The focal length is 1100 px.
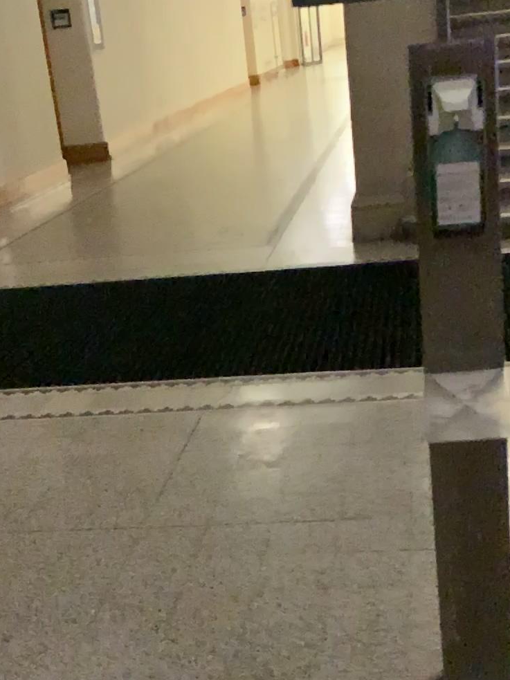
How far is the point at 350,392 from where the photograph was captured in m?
4.23

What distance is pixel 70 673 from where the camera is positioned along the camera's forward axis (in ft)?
8.33

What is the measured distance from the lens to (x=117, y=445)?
156 inches

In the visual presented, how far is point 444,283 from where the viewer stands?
5.74 feet

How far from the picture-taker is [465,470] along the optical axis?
1.83 meters

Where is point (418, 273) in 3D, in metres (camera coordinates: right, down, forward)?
(0.26, -0.11, 1.75)

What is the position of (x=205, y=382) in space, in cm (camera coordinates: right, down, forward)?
(-21, 18, 457)

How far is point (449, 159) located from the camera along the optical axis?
160 centimetres

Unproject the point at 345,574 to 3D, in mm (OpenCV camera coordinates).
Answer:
(239, 617, 2866)

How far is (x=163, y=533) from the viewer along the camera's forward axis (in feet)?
10.6

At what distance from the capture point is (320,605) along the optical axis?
2.73m

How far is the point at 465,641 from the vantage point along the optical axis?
1.99 metres
